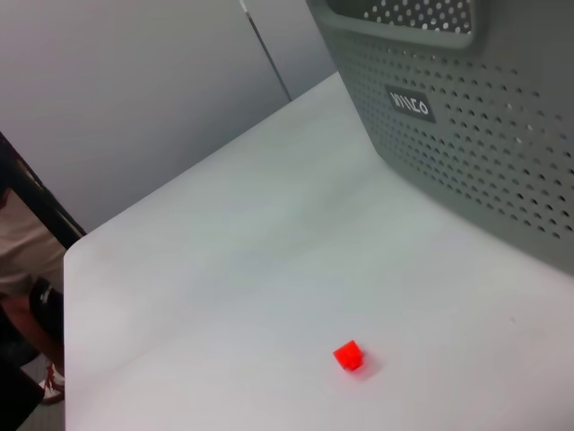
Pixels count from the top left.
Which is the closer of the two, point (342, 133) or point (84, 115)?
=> Point (342, 133) is the nearer one.
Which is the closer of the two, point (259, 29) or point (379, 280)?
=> Point (379, 280) is the nearer one.
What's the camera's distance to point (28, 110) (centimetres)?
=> Roughly 77.4 cm.
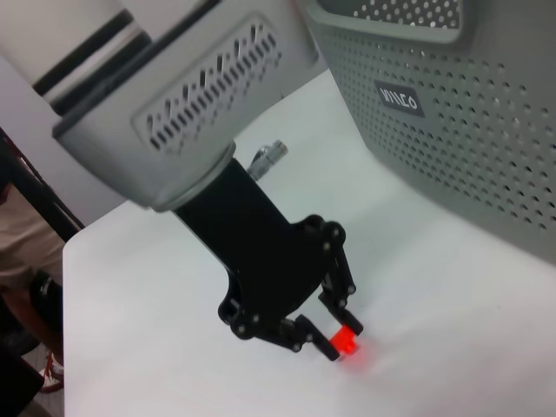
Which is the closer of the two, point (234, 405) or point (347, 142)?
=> Point (234, 405) is the nearer one.
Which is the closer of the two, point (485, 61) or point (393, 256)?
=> Point (485, 61) is the nearer one.
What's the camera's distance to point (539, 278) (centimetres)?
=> Roughly 32.2 cm.
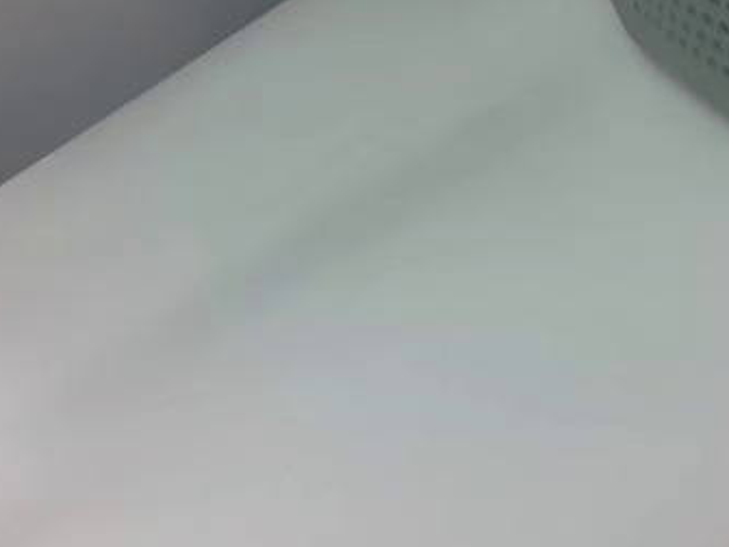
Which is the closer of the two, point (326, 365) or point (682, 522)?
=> Point (682, 522) is the nearer one.
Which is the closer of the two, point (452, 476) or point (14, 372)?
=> Point (452, 476) is the nearer one.
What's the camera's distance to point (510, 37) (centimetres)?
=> Roughly 58.1 cm.
